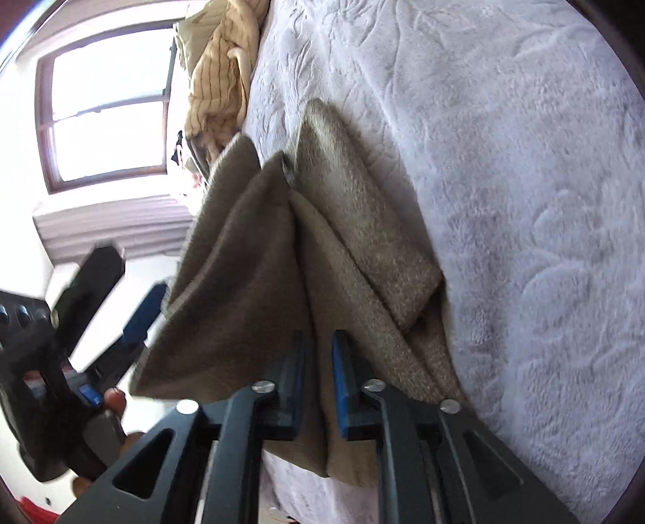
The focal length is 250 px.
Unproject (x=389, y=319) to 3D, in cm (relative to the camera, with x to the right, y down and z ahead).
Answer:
(2.5, 2.2, 9.0)

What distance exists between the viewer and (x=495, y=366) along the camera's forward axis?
61 mm

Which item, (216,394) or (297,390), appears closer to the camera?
(297,390)

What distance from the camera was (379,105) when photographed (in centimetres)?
10.2

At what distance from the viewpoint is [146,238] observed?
5.982 feet

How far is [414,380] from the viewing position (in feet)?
0.261

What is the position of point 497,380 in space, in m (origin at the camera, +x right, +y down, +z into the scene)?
(0.057, 0.037, 0.059)

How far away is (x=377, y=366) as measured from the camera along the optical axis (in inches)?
3.58

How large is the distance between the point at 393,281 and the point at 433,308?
1.9cm

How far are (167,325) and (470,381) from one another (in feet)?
0.411

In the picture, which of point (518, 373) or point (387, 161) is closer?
point (518, 373)

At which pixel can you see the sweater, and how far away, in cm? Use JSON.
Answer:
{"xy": [262, 263], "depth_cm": 12.5}

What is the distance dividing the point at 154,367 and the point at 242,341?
48 millimetres

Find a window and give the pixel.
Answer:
(108, 113)

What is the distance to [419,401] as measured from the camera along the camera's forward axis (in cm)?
6.8

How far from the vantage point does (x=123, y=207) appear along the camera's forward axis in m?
1.462

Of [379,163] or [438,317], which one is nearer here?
[438,317]

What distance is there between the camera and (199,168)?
46.7 centimetres

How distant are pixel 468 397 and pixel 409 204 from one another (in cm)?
7.8
